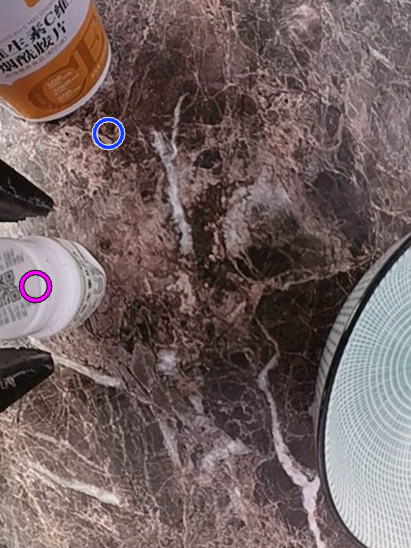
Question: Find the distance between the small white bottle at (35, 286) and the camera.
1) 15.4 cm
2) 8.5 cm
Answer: 2

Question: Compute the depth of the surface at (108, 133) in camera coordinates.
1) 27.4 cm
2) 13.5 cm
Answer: 2

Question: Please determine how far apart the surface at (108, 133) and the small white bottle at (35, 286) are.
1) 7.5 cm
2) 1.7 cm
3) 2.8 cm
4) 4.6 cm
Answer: 1

